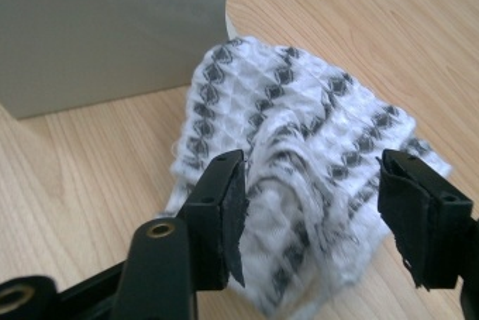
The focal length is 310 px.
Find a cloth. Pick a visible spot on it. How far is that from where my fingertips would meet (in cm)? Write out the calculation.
Where the fingertips would meet: at (310, 174), depth ~ 11.2 cm
Cloth: at (279, 106), depth ~ 16.0 cm
Ahead = object depth - fingertip depth = 16.0 - 11.2 = 4.8 cm
Right of the fingertips ~ -1.2 cm
Down from the fingertips ~ -3.2 cm
Distance = sqrt(ahead**2 + right**2 + down**2) = sqrt(4.8**2 + (-1.2)**2 + (-3.2)**2) = 5.9 cm
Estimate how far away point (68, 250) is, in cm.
13.5
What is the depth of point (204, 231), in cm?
6.9
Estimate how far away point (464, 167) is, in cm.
21.7
